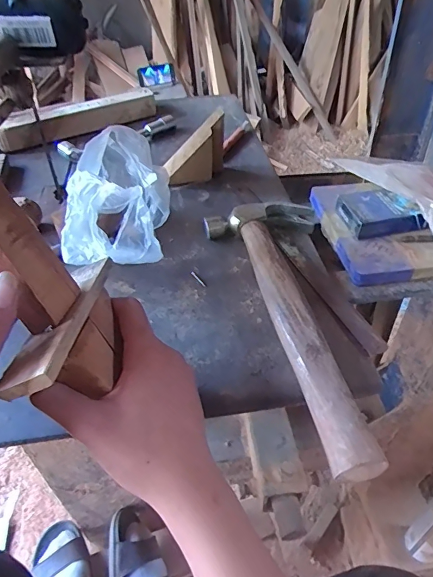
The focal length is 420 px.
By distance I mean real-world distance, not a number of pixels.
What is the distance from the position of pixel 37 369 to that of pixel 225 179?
1.462ft

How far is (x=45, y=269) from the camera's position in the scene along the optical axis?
27.9 cm

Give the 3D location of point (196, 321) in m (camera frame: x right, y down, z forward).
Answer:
(-0.019, 0.031, 0.405)

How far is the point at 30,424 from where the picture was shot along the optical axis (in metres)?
0.337

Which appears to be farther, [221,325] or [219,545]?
[221,325]

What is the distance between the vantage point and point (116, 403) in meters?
0.270

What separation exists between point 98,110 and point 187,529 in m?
0.739

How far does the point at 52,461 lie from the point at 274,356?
0.478m

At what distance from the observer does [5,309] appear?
0.236m

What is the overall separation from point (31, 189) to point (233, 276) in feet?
1.203

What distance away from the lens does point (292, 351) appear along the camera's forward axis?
0.347m

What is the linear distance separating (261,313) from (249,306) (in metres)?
0.014

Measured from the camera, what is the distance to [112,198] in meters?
0.394

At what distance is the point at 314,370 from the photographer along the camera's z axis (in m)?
0.330

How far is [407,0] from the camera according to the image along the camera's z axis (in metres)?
0.586

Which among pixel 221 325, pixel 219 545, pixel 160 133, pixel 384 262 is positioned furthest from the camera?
pixel 160 133

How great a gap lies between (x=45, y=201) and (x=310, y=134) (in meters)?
2.470

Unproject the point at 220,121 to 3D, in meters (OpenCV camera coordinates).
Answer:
(0.005, -0.224, 0.567)

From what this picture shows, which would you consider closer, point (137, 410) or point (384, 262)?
point (137, 410)

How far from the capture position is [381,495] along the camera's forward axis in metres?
0.928

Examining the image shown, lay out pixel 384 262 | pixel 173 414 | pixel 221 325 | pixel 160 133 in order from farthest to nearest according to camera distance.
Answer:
pixel 160 133
pixel 384 262
pixel 221 325
pixel 173 414

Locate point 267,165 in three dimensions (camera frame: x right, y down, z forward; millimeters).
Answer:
(81, -194, 668)

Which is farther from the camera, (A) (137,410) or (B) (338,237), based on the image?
(B) (338,237)
